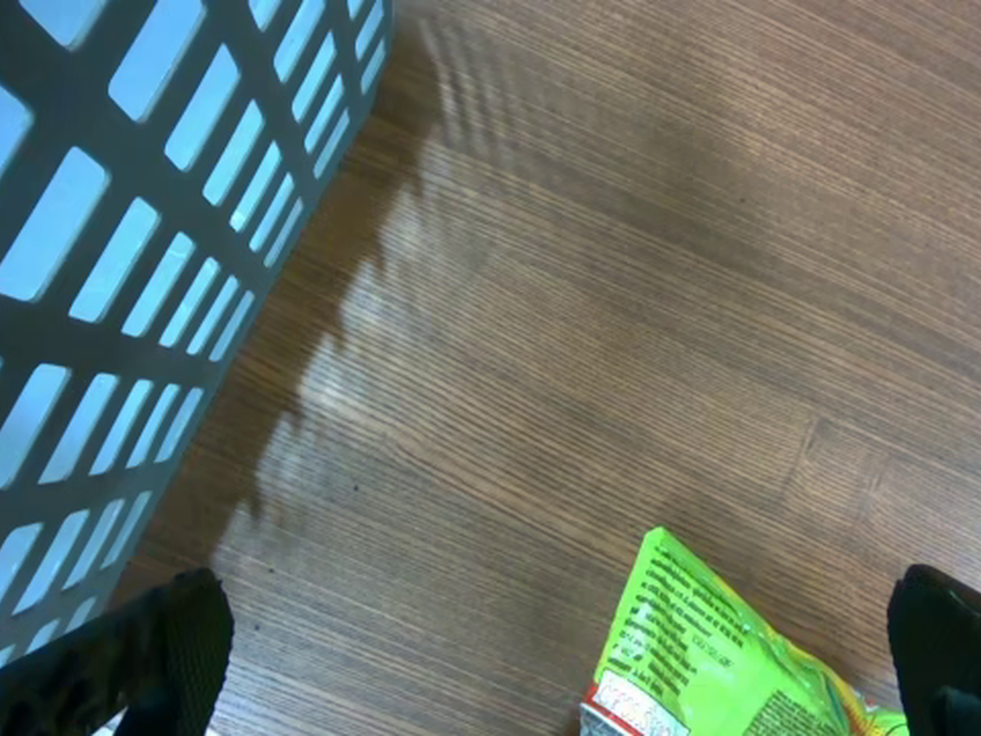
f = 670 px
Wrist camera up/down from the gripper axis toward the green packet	Down.
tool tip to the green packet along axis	104 millimeters.
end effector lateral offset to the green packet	Right 52 millimeters.
